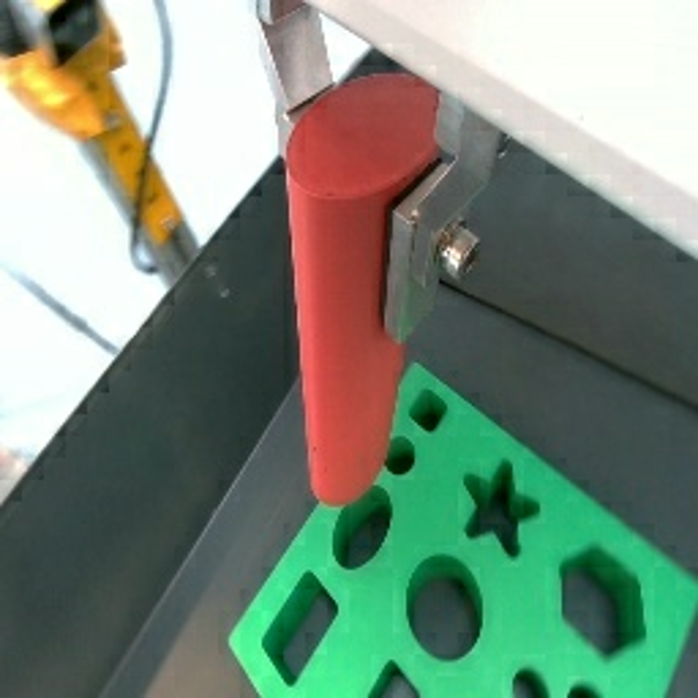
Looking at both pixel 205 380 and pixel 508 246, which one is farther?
pixel 508 246

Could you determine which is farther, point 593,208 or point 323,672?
point 593,208

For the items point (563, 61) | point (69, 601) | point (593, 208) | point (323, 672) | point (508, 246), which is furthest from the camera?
point (508, 246)

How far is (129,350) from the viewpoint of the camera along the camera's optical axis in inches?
13.27

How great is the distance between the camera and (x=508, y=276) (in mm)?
437

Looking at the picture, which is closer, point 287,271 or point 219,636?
point 219,636

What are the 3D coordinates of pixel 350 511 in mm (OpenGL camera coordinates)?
(8, -101, -353)

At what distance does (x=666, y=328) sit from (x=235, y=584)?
41.6 cm

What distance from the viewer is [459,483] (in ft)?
1.087

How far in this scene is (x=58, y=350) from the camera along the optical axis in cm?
36.3

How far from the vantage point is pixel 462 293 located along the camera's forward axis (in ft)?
1.546

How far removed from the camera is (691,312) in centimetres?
35.4

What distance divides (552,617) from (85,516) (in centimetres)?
34.7

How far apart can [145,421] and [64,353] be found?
8.9 centimetres

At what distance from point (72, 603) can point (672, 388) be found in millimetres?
521

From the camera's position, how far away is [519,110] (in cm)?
7.4

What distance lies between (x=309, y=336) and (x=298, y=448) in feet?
0.961

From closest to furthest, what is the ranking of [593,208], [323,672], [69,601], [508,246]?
[323,672]
[69,601]
[593,208]
[508,246]

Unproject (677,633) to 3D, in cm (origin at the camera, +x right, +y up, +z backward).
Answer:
(20.9, -13.3, -26.2)

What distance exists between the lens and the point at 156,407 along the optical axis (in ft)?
1.181

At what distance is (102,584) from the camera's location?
1.145 ft

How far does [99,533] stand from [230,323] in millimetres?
169

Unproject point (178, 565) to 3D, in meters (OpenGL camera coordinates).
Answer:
(-0.153, -0.153, -0.398)
